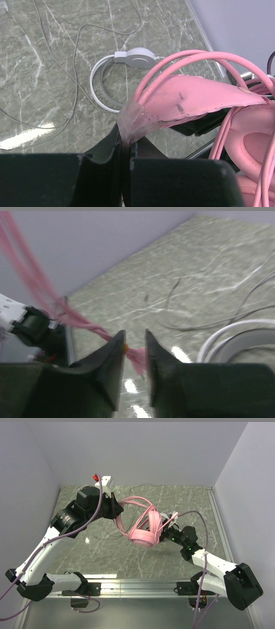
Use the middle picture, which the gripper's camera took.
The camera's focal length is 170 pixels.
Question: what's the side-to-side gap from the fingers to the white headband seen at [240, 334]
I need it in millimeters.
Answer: 175 millimeters to the right

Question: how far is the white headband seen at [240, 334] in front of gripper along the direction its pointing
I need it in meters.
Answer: 0.075 meters

